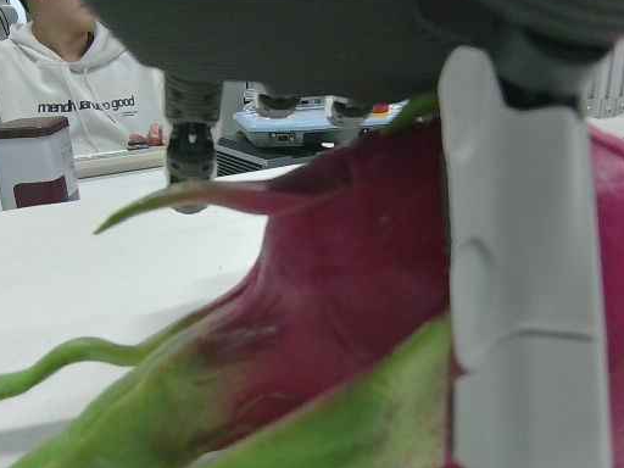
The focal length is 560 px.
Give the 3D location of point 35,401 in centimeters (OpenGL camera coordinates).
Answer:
(-10.4, -6.3, -20.9)

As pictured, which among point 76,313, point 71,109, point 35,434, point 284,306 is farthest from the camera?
point 71,109

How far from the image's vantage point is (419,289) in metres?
0.117

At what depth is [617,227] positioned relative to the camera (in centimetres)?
10.9

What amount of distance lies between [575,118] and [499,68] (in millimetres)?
11

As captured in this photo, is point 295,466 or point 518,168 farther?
point 295,466

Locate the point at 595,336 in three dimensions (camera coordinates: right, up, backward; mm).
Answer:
(34, -12, -69)

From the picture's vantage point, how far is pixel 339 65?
0.094 metres

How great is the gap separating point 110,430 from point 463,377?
90mm

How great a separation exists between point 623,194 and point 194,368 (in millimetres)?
99

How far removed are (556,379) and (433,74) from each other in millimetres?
53

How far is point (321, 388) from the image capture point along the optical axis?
12.7cm

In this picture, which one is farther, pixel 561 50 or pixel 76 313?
pixel 76 313

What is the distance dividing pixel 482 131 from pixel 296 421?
68mm

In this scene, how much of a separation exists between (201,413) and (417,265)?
0.203 feet

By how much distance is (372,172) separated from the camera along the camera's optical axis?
12.1 cm

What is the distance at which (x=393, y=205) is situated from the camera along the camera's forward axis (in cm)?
11.9

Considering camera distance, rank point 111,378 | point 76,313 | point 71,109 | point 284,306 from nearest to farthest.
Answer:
point 284,306, point 111,378, point 76,313, point 71,109

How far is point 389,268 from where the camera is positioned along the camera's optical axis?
0.119 meters

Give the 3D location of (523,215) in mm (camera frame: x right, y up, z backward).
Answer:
(26, 2, -70)

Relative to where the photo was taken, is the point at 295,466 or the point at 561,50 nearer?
the point at 561,50

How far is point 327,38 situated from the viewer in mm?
87

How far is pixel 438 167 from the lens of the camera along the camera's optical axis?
11.6cm
